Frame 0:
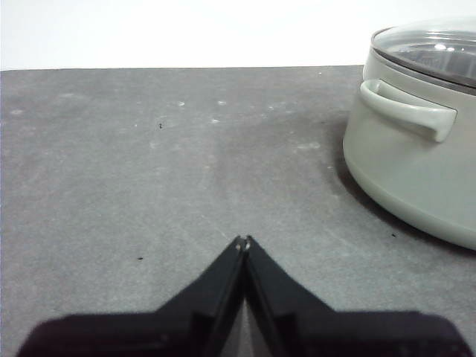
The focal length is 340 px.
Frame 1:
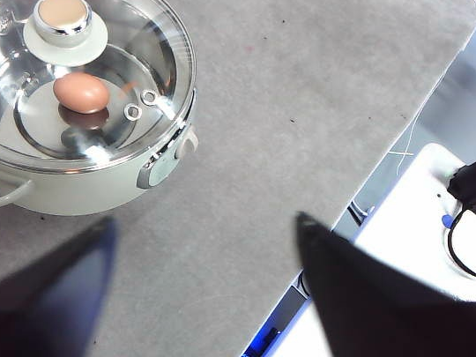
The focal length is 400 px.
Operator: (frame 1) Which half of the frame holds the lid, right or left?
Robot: Left.
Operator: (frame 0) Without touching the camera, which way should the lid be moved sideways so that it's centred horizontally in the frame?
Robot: Left.
